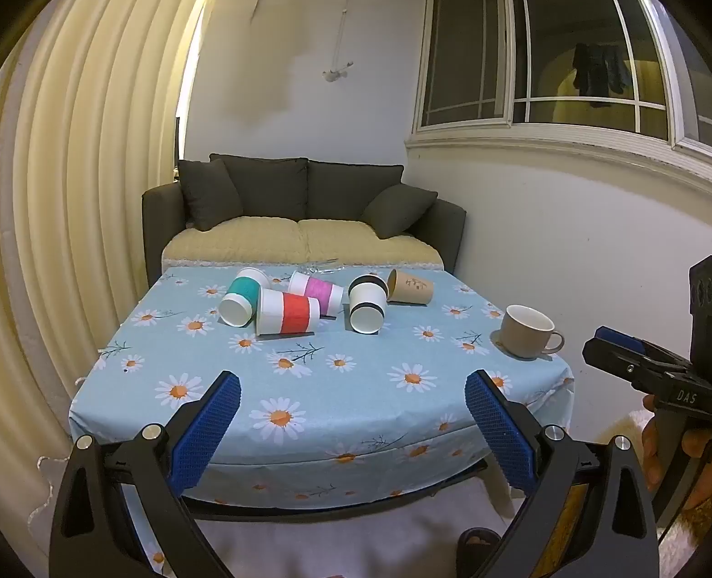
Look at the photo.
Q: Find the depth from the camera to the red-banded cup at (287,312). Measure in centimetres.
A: Close to 39.5 centimetres.
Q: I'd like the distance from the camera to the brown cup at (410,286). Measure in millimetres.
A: 555 millimetres.
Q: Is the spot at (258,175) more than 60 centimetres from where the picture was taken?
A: Yes
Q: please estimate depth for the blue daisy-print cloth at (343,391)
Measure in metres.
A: 0.327 metres, roughly.
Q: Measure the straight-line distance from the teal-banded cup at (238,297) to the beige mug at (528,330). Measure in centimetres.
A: About 46.8 centimetres.
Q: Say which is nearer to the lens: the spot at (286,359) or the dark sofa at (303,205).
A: I'd say the spot at (286,359).
